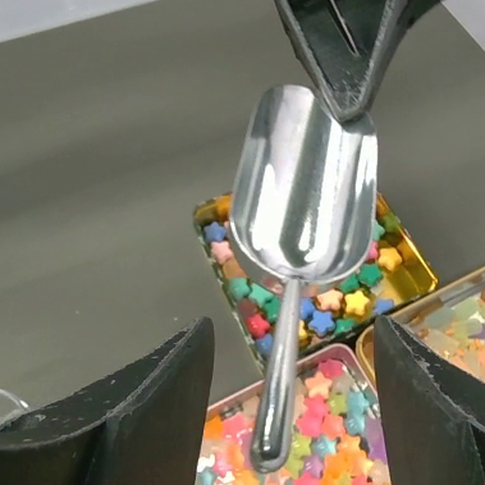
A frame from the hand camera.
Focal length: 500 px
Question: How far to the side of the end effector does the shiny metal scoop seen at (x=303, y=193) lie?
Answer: 3 mm right

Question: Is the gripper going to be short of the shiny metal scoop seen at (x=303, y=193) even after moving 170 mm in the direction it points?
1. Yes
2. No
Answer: 2

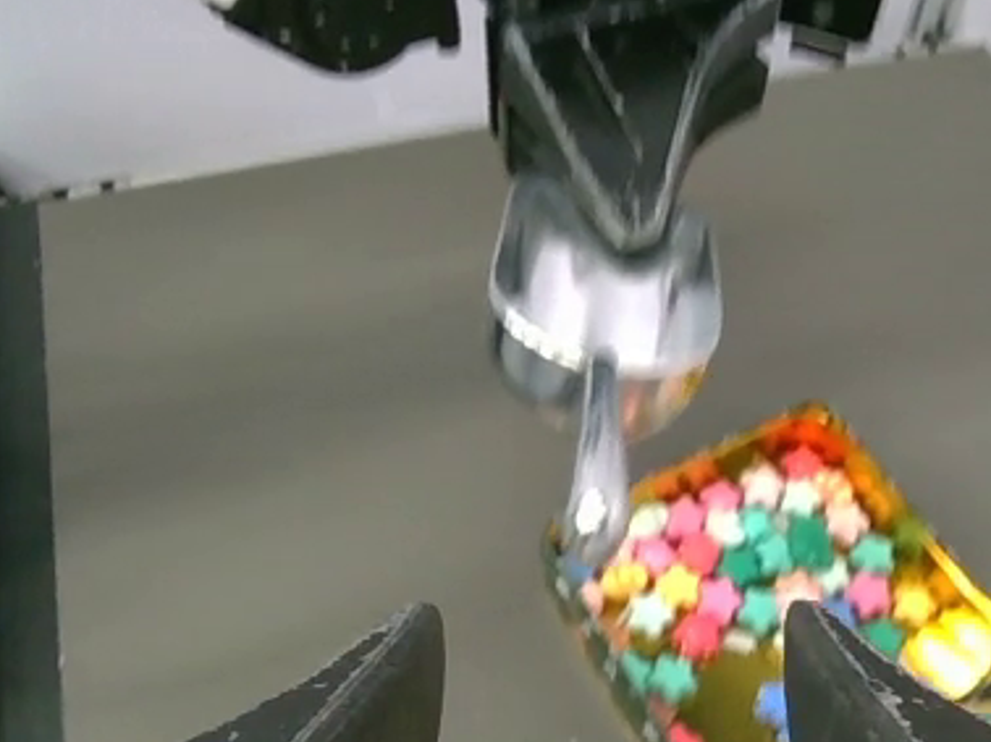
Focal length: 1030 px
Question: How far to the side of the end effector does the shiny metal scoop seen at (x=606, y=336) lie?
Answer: 4 mm left

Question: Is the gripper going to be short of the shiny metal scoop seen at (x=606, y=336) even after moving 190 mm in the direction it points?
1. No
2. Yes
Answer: 1

